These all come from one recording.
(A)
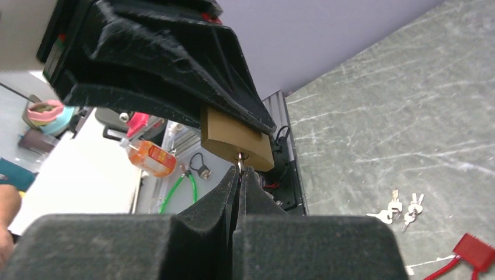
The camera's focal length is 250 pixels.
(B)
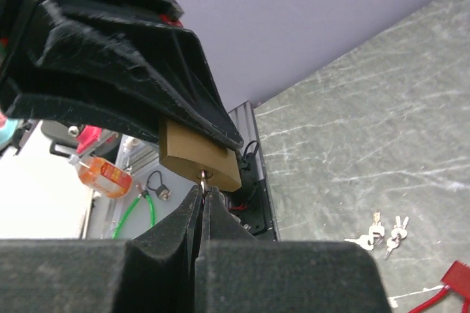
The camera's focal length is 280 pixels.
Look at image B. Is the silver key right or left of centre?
Right.

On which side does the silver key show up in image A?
Right.

